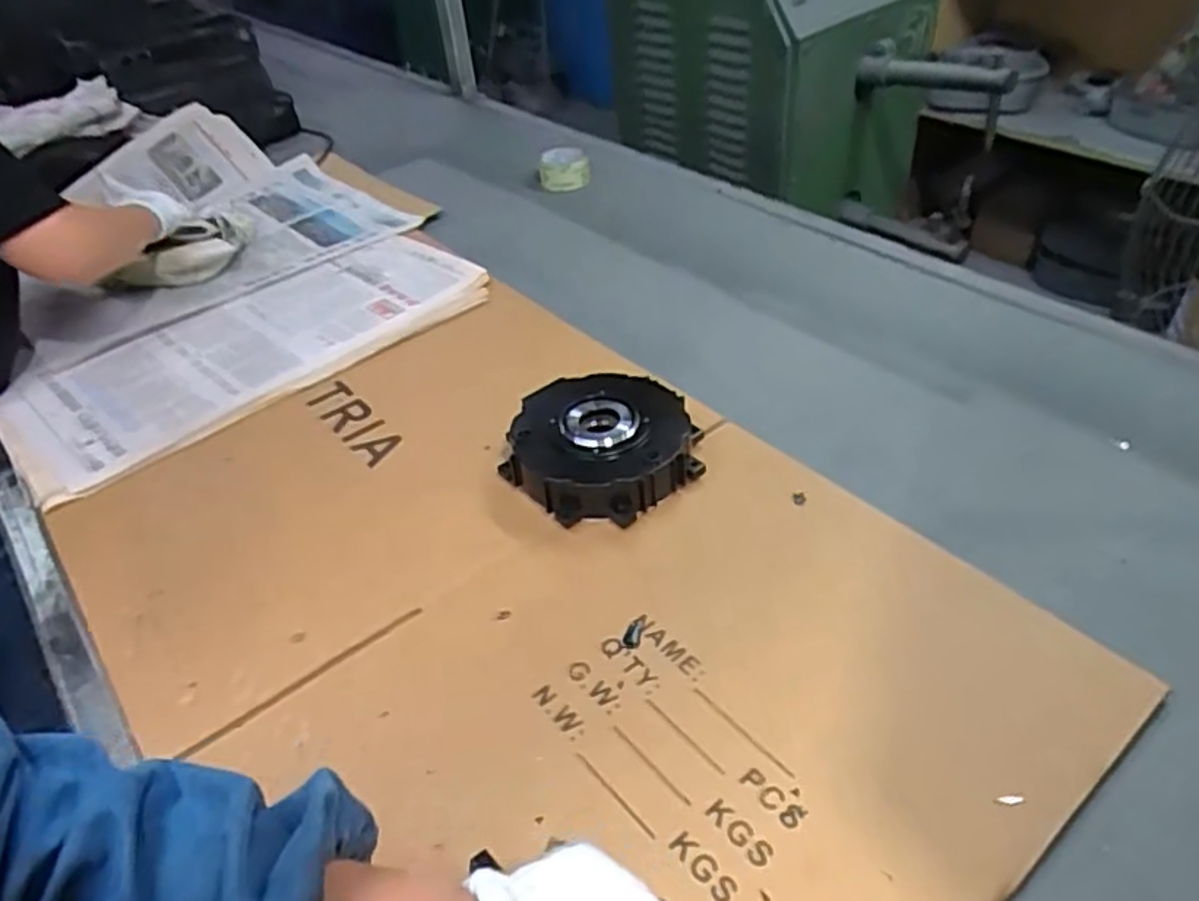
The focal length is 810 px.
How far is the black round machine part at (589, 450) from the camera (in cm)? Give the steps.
Edges: (497, 468), (706, 468)
Physical span ≈ 20.0 cm
Span in the image = 706 − 497 = 209 px
Distance = focal length × physical span / span in the image = 810 × 20.0 / 209 = 77.5 cm
